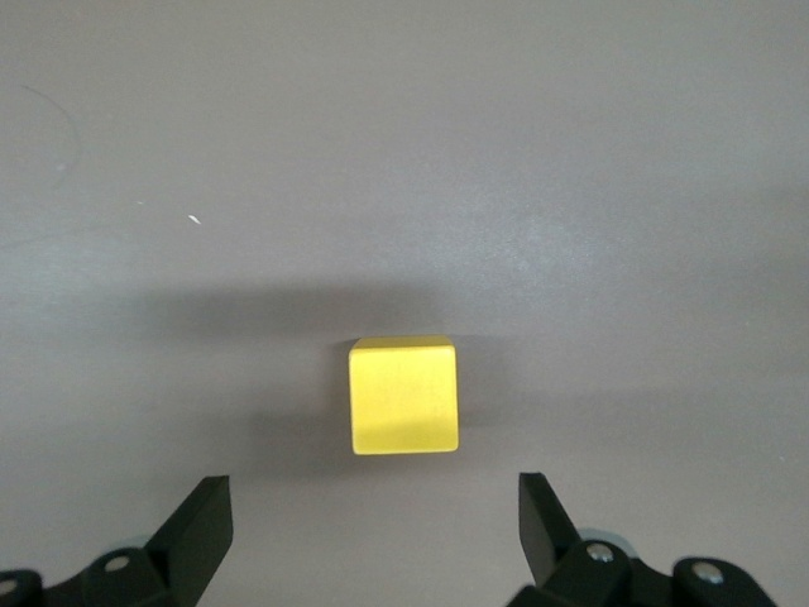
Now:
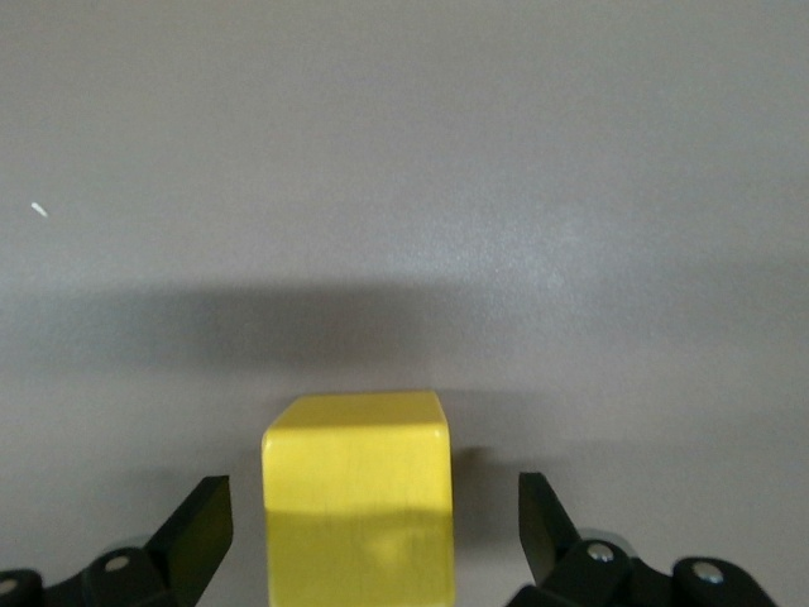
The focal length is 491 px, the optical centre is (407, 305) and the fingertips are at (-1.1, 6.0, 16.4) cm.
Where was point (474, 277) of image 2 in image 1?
[472, 262]
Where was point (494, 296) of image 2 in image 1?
[484, 275]
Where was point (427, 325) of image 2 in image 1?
[441, 293]
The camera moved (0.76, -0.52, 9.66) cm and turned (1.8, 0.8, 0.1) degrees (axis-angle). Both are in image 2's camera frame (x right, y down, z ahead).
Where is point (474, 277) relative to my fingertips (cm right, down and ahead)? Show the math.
Match in image 1: (472, 262)
Lens distortion: small
Without the rotation = (472, 262) rotated by (-1.8, -0.8, -0.1) degrees = (465, 277)
Shift in x = 465 - 474 = -9 px, too small to triangulate
Estimated depth ≈ 17.3 cm
Right of the camera = (x - centre x) · depth / focal length = (474 - 407) · 17.3 / 491 = 2.4 cm
Down from the camera = (y - centre y) · depth / focal length = (277 - 305) · 17.3 / 491 = -1.0 cm
Offset = (right, down, depth) - fingertips = (2.4, -1.0, 17.3) - (-1.1, 6.0, 16.4) = (3.5, -7.0, 0.9) cm
Would closing now pinch that exact spot? no
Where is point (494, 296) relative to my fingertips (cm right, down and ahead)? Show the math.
Match in image 1: (484, 275)
Lens distortion: small
Without the rotation = (484, 275) rotated by (-1.8, -0.8, -0.1) degrees = (477, 290)
Shift in x = 477 - 494 = -17 px
Pixels from centre = 477 - 407 = 70 px
Depth = (focal length · move right - pixels from centre · move ahead) / shift = (491 · 0.76 - 70 · 9.66) / (-17) = (373.16 - 676.2) / (-17) = -303.04 / (-17) = 17.8 cm
Right of the camera = (x - centre x) · depth / focal length = (494 - 407) · 17.8 / 491 = 3.2 cm
Down from the camera = (y - centre y) · depth / focal length = (296 - 305) · 17.8 / 491 = -0.3 cm
Offset = (right, down, depth) - fingertips = (3.2, -0.3, 17.8) - (-1.1, 6.0, 16.4) = (4.3, -6.3, 1.4) cm
Would closing now pinch that exact spot? no
